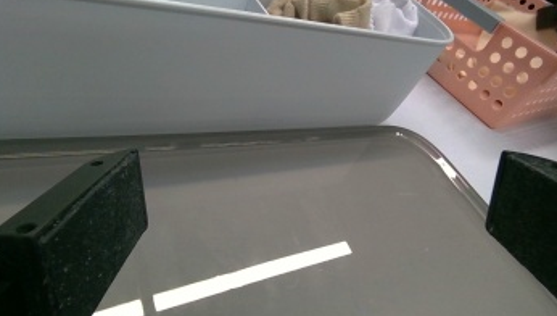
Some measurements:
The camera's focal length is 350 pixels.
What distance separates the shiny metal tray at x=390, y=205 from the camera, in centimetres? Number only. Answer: 20.9
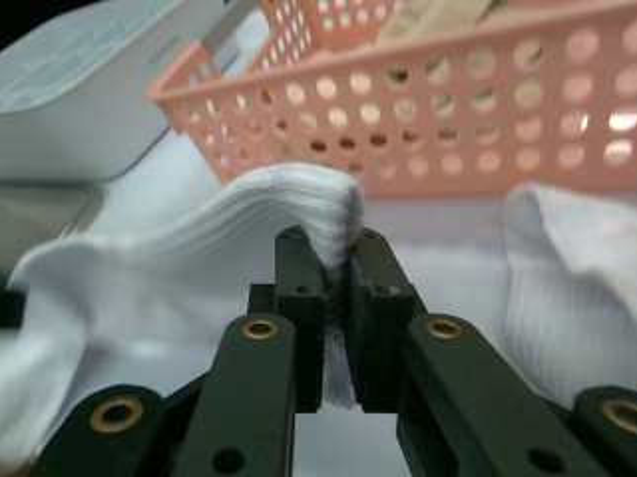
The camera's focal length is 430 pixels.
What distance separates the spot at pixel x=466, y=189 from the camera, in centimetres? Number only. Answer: 20.4
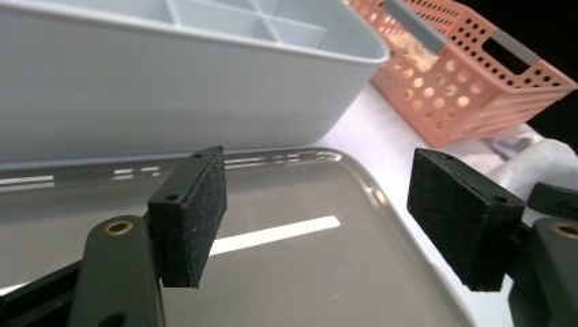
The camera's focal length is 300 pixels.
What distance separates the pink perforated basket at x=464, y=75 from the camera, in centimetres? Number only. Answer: 26.2
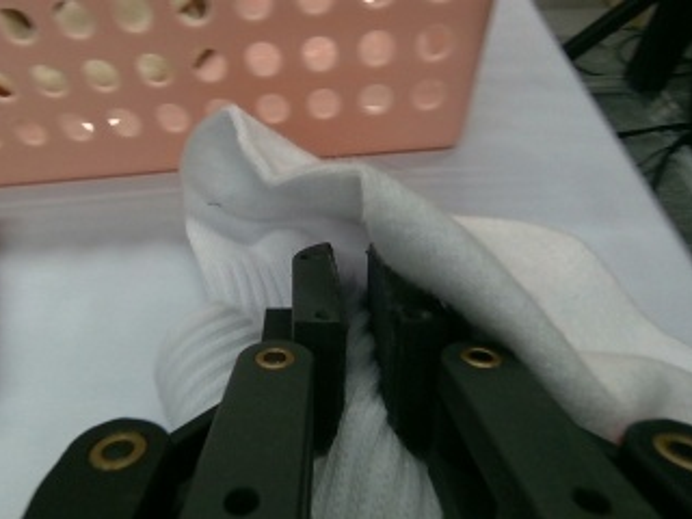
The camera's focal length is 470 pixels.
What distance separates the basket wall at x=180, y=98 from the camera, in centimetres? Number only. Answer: 13.0
